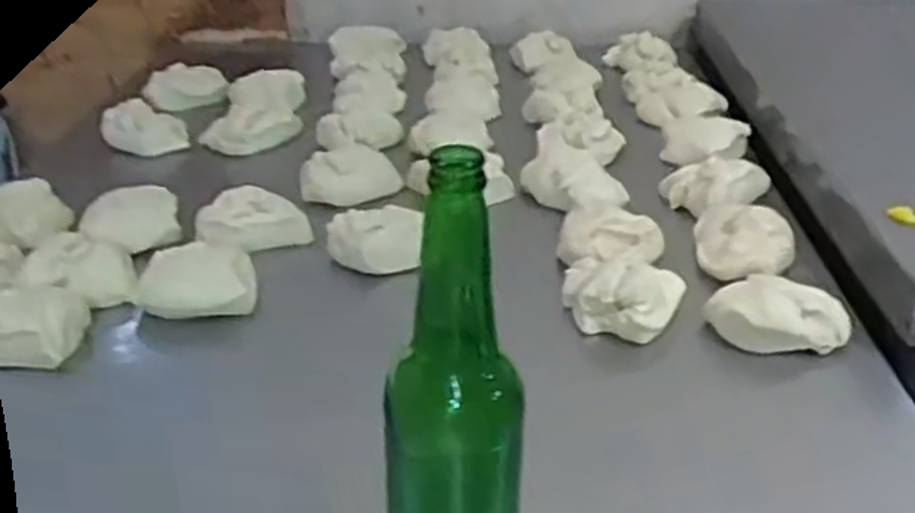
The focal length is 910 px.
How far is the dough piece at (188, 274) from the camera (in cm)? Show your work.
Edges: (137, 284), (256, 277)
True size ≈ 10.8 cm
Size in the image = √((256 − 137)² + (284 − 277)²) = 119 px
Distance = focal length × true size ÷ size in the image = 910 × 10.8 ÷ 119 = 82.6 cm
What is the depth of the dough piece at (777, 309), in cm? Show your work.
Edges: (703, 314), (849, 316)
True size ≈ 12.7 cm
Size in the image = √((849 − 703)² + (316 − 314)²) = 146 px
Distance = focal length × true size ÷ size in the image = 910 × 12.7 ÷ 146 = 79.2 cm
